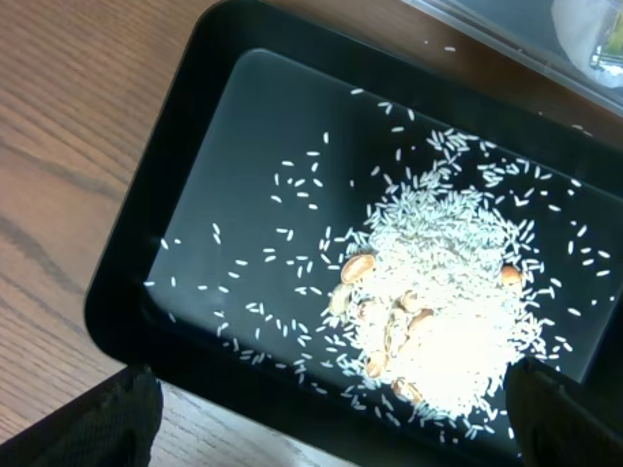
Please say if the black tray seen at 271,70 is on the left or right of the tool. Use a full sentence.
The lateral correction needed for the black tray seen at 271,70 is to the left.
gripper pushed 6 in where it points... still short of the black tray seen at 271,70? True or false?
True.
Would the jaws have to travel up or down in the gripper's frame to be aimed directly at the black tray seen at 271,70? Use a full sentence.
In gripper coordinates, the vertical direction toward the black tray seen at 271,70 is up.
